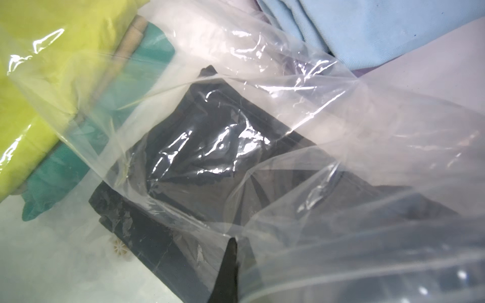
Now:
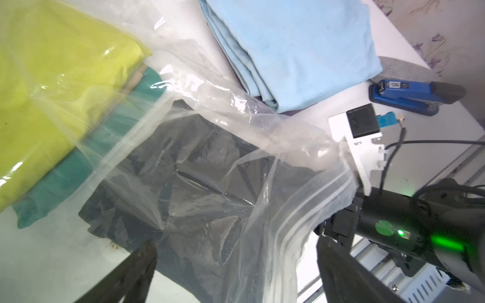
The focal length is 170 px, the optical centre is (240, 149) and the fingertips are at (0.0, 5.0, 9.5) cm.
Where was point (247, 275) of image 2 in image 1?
out of view
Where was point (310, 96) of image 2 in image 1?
[395, 43]
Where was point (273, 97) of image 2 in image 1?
[328, 47]
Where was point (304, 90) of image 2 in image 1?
[383, 31]
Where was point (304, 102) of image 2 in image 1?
[382, 53]
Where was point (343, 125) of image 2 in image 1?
out of view
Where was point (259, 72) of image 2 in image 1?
[304, 7]
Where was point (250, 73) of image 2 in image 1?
[290, 11]
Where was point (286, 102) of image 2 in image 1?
[351, 55]
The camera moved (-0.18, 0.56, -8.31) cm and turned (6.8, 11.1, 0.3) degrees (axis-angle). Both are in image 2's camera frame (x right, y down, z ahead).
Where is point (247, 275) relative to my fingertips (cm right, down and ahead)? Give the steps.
Match in image 1: out of view, so can't triangulate
Depth by eye ≈ 22.0 cm
Right of the camera ≈ 1.0 cm
Down from the camera ≈ 15.3 cm
From the fingertips = (right, down, depth) - fingertips = (1.0, 15.3, 22.0) - (0.0, 5.0, 9.5) = (1.0, 10.3, 12.5) cm
Between the fingers? no
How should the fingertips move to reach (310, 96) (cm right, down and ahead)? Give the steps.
Match in image 1: (395, 43)
Lens distortion: small
Without the rotation = (395, 43) rotated by (-6.8, -11.1, -0.3) degrees = (336, 80)
Disparity in x = 336 - 310 = 26 px
Pixels from centre = 336 - 240 = 96 px
Depth = (focal length · move right - pixels from centre · move ahead) / disparity = (170 · (-0.18) - 96 · (-8.31)) / 26 = (-30.6 - (-797.76)) / 26 = 767.16 / 26 = 29.5 cm
Right of the camera ≈ 12.3 cm
Down from the camera ≈ -8.6 cm
From the fingertips = (right, down, depth) - fingertips = (12.3, -8.6, 29.5) - (0.0, 5.0, 9.5) = (12.3, -13.6, 20.0) cm
Between the fingers? no
